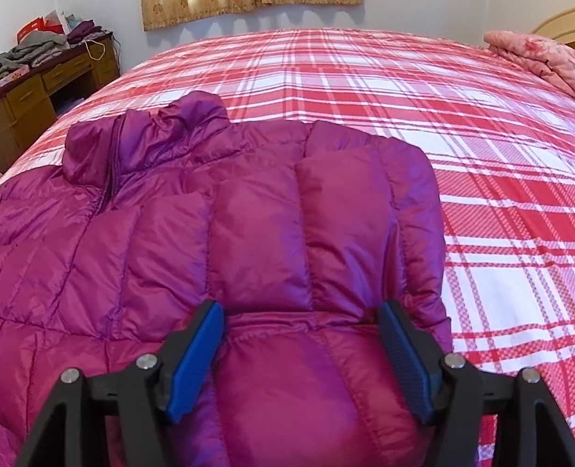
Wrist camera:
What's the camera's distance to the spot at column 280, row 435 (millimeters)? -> That's 84 mm.
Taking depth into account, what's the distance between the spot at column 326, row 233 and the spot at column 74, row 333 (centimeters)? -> roughly 14.8 cm
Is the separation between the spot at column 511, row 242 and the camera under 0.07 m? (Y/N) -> N
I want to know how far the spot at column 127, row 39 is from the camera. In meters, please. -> Approximately 1.593 m.
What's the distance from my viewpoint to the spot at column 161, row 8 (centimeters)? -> Roughly 142.1 cm from the viewpoint.
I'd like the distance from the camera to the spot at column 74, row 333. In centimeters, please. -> It's roughly 12.3 cm from the lens.
